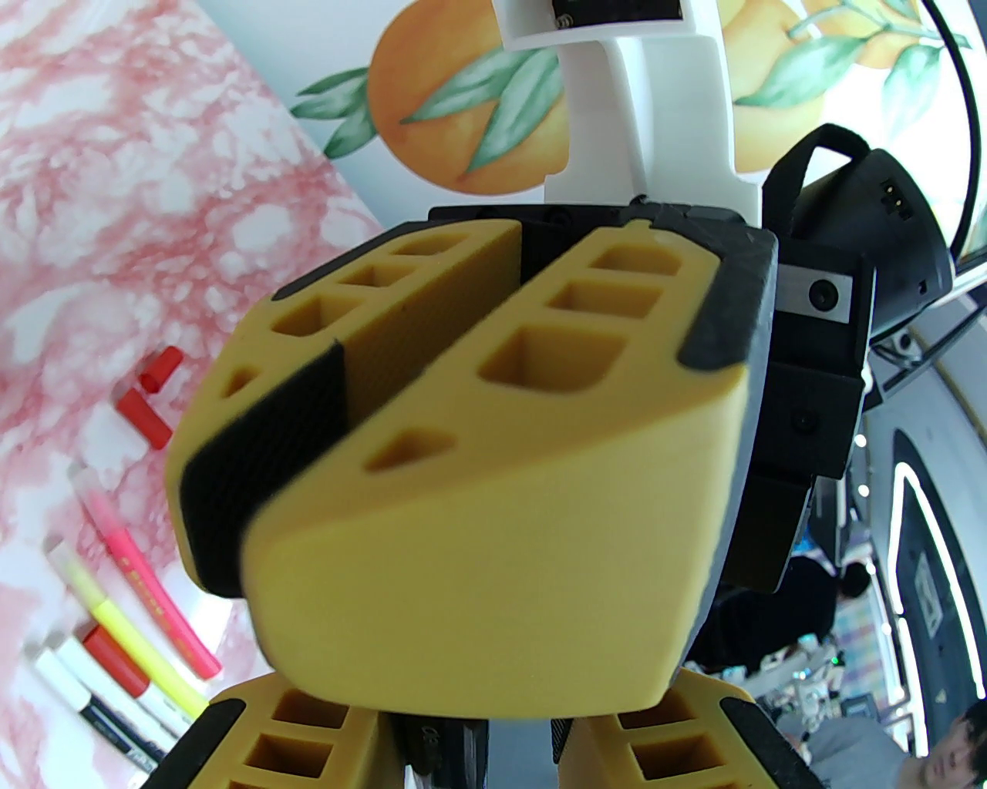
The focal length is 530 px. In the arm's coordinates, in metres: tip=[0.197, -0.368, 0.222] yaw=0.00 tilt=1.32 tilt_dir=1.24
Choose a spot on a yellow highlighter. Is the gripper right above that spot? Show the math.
Yellow highlighter: at (66, 562)
Where the gripper would land: (125, 653)
Offset right in the image ≈ -0.041 m
Offset up in the image ≈ 0.032 m
Image right, in the arm's axes = (cos(yaw), sin(yaw)) = (cos(0.00), sin(0.00)) = (1.000, 0.000)
Image up, in the arm's axes = (-sin(yaw), cos(yaw)) = (0.000, 1.000)
Move = offset right × image right + offset up × image up = -0.041 × (1.000, 0.000) + 0.032 × (0.000, 1.000) = (-0.041, 0.032) m
New position = tip + move = (0.197, -0.368) + (-0.041, 0.032) = (0.156, -0.336) m
Distance to move = √((-0.041)² + 0.032²) = 0.052 m
Lined up (within 0.02 m)? 0.052 ≥ 0.02, so no
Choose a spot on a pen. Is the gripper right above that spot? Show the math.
Pen: at (128, 557)
Where the gripper would land: (125, 653)
Offset right in the image ≈ -0.009 m
Offset up in the image ≈ 0.050 m
Image right, in the arm's axes = (cos(yaw), sin(yaw)) = (cos(0.00), sin(0.00)) = (1.000, 0.000)
Image up, in the arm's axes = (-sin(yaw), cos(yaw)) = (0.000, 1.000)
Move = offset right × image right + offset up × image up = -0.009 × (1.000, 0.000) + 0.050 × (0.000, 1.000) = (-0.009, 0.050) m
New position = tip + move = (0.197, -0.368) + (-0.009, 0.050) = (0.188, -0.318) m
Distance to move = √((-0.009)² + 0.050²) = 0.051 m
Lined up (within 0.02 m)? 0.051 ≥ 0.02, so no
